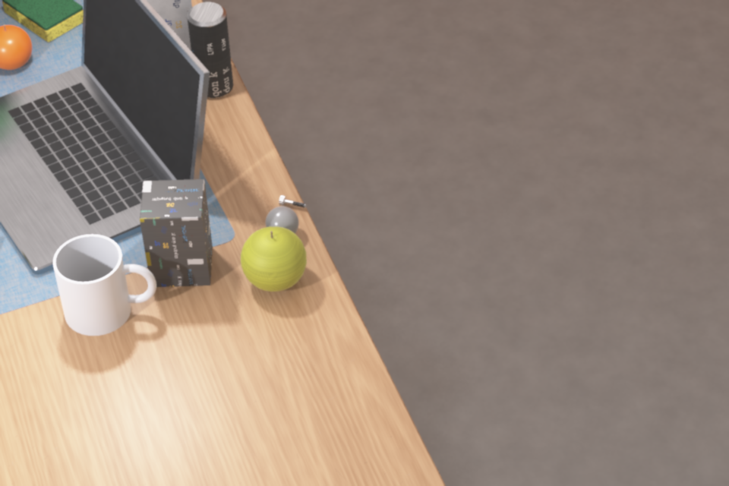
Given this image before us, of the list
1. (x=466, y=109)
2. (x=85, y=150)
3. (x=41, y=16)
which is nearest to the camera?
(x=85, y=150)

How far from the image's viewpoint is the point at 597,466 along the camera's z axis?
2.91m

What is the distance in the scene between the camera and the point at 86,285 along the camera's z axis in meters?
1.93

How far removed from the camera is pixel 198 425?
1.89m

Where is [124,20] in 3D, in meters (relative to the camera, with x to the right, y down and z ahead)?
(-0.316, -0.293, 2.162)

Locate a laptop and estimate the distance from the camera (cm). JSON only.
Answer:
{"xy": [100, 132], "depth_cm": 222.8}

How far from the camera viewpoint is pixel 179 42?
2043 mm

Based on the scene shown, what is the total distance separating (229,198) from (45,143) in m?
0.27

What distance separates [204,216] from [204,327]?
0.14 meters

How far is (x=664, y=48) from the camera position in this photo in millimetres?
3724

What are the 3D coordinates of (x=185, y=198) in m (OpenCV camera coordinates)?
(-0.216, -0.054, 1.980)

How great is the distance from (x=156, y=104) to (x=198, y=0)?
14.10 inches

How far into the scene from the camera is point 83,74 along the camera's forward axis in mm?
2317

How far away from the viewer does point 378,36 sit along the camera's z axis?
12.387 feet

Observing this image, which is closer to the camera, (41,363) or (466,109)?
(41,363)

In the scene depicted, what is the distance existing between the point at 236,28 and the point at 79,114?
1.59m

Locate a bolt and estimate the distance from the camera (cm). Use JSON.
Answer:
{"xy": [285, 201], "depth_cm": 213.3}

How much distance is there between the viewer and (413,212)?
337.0cm

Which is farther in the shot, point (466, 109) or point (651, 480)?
point (466, 109)
